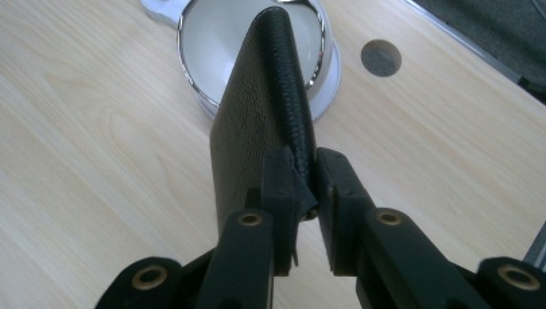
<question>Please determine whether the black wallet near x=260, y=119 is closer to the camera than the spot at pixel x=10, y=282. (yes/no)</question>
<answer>Yes</answer>
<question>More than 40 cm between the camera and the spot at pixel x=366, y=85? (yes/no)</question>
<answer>No</answer>
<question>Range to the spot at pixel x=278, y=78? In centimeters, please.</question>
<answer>~12.6 cm</answer>
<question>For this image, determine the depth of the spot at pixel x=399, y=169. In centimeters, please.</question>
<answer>~31.4 cm</answer>
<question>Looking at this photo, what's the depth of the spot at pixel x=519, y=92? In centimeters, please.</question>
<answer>~33.8 cm</answer>
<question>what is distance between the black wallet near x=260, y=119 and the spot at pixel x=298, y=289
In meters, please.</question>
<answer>~0.215 m</answer>
